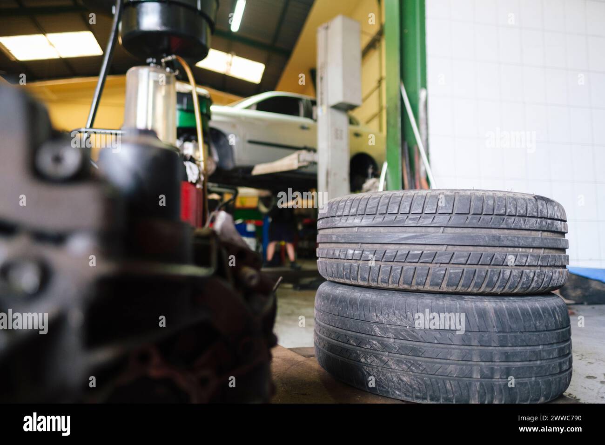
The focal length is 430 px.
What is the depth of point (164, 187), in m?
0.615
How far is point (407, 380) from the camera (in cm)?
100.4
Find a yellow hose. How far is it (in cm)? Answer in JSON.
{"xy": [199, 136], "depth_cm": 110.1}
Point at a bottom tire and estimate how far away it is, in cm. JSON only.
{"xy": [445, 345], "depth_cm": 98.3}
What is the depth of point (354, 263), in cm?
113.8
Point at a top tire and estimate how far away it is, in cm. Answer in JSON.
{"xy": [444, 241], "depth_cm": 101.8}
